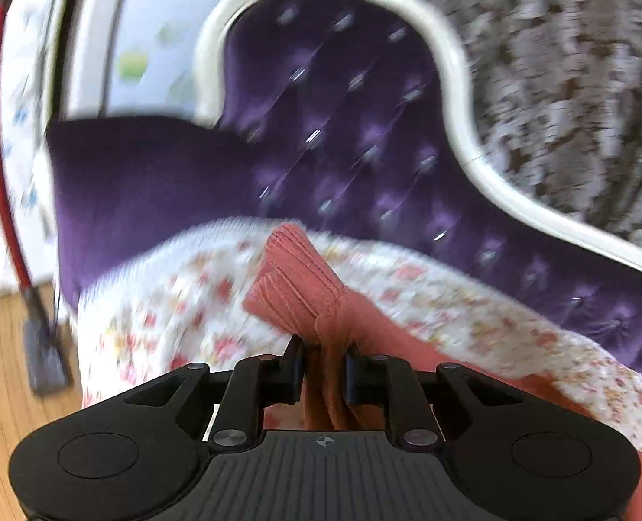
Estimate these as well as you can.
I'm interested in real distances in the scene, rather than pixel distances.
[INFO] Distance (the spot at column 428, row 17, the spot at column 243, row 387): 649 mm
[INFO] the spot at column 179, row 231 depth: 406 mm
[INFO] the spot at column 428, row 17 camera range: 450 mm
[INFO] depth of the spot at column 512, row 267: 479 mm
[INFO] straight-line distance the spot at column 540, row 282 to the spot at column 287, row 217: 455 mm
